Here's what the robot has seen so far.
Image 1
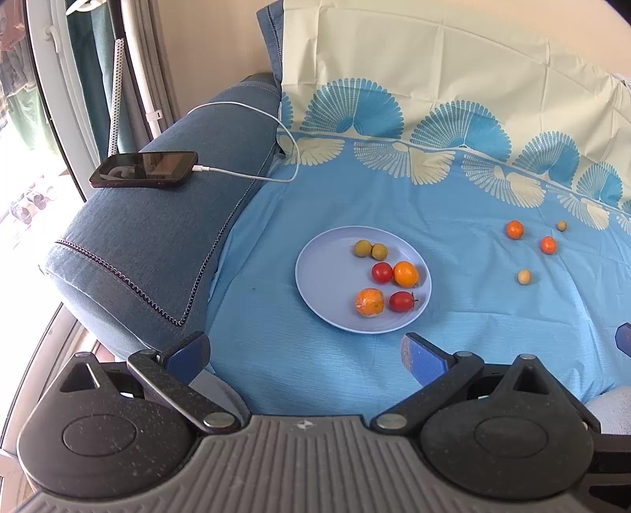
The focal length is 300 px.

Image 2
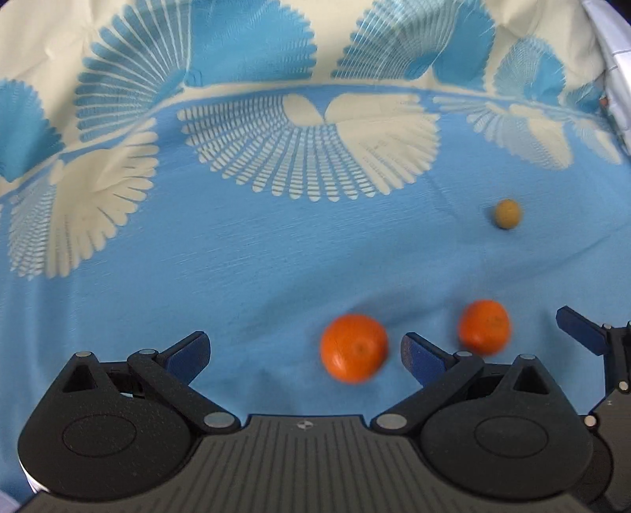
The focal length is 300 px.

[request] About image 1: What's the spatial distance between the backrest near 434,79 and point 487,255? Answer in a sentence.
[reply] Measured point to point, the backrest near 434,79 and point 487,255 are 456 millimetres apart.
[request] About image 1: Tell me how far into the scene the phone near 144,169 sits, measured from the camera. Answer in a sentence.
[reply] The phone near 144,169 has a depth from the camera of 348 millimetres.
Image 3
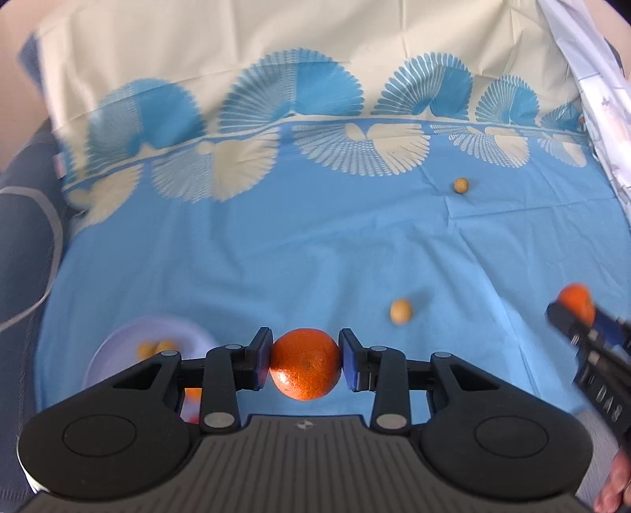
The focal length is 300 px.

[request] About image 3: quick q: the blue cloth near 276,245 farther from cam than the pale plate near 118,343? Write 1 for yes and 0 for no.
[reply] 1
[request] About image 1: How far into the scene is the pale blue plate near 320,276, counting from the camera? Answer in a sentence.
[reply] The camera is separated from the pale blue plate near 320,276 by 428 millimetres.
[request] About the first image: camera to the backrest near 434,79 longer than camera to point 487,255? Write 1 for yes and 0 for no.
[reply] 1
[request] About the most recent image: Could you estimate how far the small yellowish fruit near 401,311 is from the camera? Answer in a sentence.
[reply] Measured from the camera, the small yellowish fruit near 401,311 is 316 millimetres away.
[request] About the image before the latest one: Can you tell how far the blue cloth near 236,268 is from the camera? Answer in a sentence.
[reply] The blue cloth near 236,268 lies at roughly 195 millimetres from the camera.
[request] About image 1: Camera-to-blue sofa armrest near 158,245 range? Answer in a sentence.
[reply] The range from the camera to the blue sofa armrest near 158,245 is 313 millimetres.
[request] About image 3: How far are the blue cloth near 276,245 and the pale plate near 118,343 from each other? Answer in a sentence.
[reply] The distance of the blue cloth near 276,245 from the pale plate near 118,343 is about 246 millimetres.
